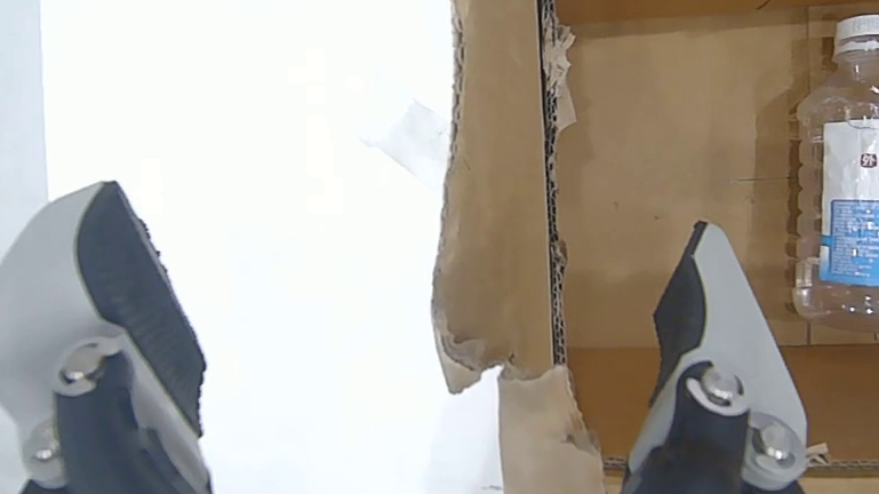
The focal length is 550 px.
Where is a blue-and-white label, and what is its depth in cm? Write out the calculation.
Pixel: (878, 164)
Endpoints: (873, 285), (878, 119)
Apparent size = √((878 − 873)² + (285 − 119)²) = 166 px
Physical size ≈ 9.1 cm
Distance = focal length × physical size ÷ apparent size = 550 × 9.1 ÷ 166 = 30.2 cm
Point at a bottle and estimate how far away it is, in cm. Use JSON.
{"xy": [863, 226], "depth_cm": 29.2}
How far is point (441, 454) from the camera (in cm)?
39.4
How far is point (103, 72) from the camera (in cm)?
43.0
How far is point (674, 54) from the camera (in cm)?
36.1
